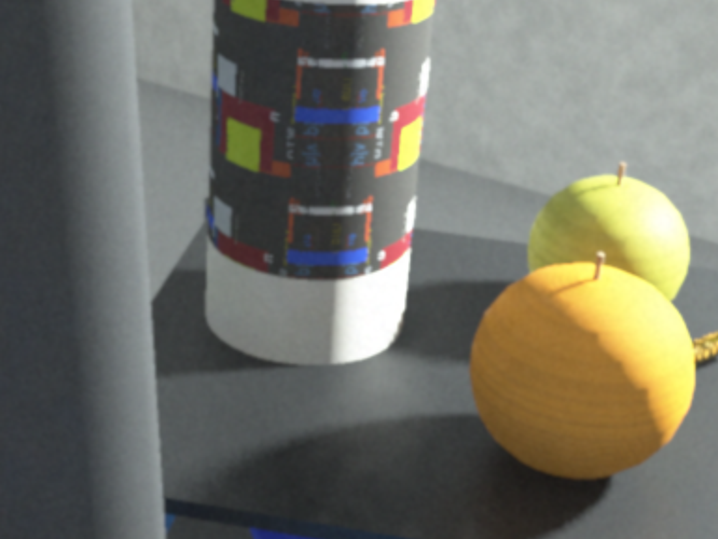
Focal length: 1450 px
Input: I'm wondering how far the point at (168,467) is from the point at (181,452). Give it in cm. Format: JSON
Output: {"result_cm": 1.1}
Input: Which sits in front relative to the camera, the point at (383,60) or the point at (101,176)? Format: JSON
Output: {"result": "point at (101,176)"}
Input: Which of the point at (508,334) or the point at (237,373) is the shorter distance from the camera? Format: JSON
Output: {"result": "point at (508,334)"}
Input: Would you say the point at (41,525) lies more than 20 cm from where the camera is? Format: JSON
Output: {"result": true}
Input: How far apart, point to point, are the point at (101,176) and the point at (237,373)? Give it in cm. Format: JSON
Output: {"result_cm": 29.5}
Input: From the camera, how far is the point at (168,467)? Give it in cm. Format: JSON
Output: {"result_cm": 53.6}
